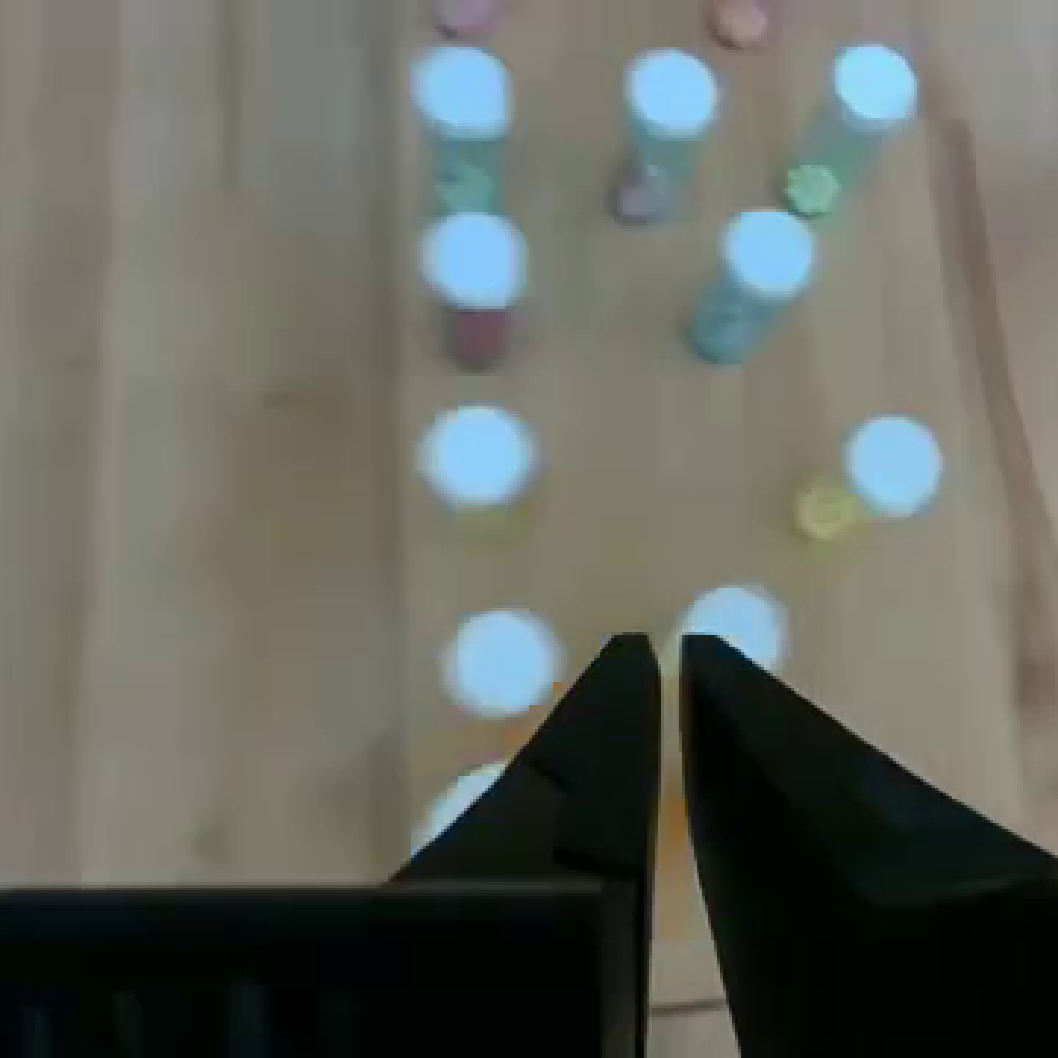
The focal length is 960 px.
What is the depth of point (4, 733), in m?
0.32
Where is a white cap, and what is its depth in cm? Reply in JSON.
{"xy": [897, 459], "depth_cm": 25.8}
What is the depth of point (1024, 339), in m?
0.39
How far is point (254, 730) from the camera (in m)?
0.32
